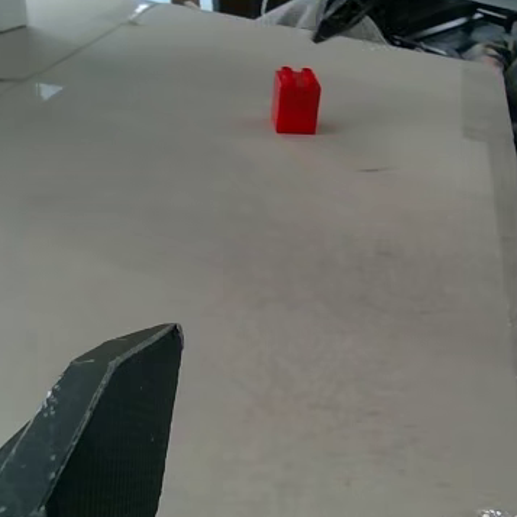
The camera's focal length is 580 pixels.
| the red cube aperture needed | 3 cm |
